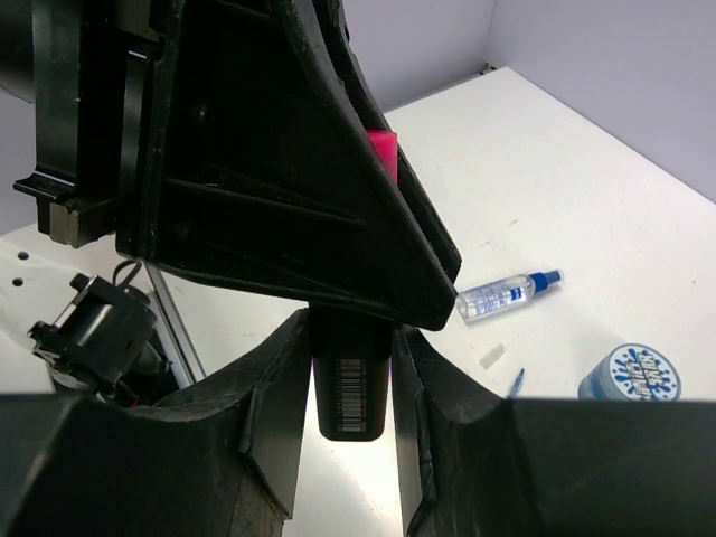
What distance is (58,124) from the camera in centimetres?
9.2

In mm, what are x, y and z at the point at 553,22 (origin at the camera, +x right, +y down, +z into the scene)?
(300, -392, 703)

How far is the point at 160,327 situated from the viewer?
1.655 ft

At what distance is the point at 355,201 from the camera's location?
109 mm

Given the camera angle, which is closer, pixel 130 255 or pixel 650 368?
pixel 130 255

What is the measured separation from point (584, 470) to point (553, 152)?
730 mm

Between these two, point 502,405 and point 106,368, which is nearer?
point 502,405

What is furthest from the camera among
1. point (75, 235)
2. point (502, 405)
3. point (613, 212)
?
point (613, 212)

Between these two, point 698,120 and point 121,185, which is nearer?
point 121,185

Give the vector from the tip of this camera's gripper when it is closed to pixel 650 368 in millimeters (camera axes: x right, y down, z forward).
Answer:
(264, 75, 248)

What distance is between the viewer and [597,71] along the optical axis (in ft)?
2.214

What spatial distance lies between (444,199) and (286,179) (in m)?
0.535

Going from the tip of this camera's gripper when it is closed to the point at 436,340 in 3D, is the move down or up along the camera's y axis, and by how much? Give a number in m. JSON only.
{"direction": "down", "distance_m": 0.065}

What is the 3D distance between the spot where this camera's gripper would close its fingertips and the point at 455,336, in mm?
366

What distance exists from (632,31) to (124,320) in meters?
0.726

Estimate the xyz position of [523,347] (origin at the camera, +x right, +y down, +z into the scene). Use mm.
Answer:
(173, 91, 486)

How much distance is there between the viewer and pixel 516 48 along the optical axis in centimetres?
79.0

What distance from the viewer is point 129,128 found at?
96 millimetres

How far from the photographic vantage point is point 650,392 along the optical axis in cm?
38.4

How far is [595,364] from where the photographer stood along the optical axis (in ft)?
1.556

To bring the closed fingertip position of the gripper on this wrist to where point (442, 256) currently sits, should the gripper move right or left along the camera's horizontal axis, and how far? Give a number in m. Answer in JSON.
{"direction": "right", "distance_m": 0.028}

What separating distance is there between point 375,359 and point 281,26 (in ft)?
0.247

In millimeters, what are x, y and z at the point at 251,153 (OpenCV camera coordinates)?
(-28, -27, 105)

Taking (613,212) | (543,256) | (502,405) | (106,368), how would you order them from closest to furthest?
(502,405) → (106,368) → (543,256) → (613,212)

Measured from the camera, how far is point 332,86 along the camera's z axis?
0.099 m

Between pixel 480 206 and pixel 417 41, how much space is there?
33.7 cm

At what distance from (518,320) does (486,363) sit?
0.227 feet
